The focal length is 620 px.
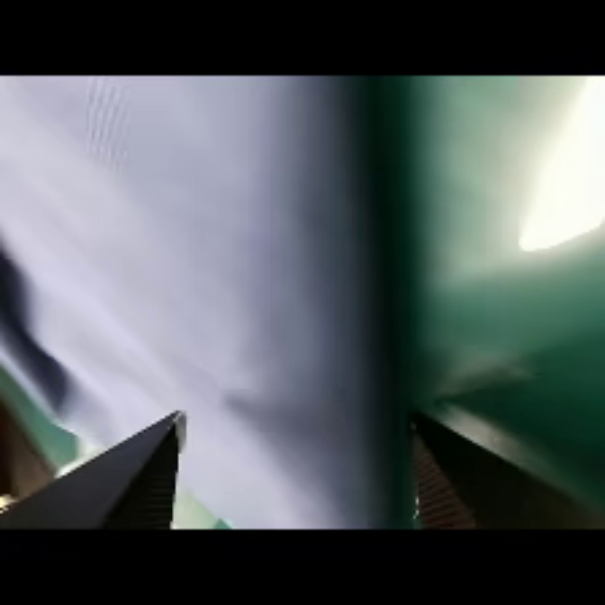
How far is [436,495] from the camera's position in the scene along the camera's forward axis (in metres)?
0.147

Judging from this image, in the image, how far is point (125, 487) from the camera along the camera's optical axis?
0.121m

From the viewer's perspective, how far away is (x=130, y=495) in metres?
0.124

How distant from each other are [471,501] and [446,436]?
0.023 meters

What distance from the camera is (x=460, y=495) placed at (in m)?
0.140

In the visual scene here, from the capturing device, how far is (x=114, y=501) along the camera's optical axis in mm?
115

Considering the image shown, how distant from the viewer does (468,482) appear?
134 mm

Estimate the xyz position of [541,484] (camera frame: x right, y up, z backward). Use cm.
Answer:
(5.7, -3.0, -12.6)

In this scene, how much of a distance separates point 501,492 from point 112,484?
0.076 meters

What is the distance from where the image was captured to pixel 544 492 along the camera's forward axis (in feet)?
0.401

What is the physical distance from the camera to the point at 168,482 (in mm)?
152

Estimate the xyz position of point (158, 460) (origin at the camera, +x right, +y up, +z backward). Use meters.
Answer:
(-0.024, -0.028, -0.140)

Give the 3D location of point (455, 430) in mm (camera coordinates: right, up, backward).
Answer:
(45, -22, -146)

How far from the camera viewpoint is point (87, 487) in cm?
11.7
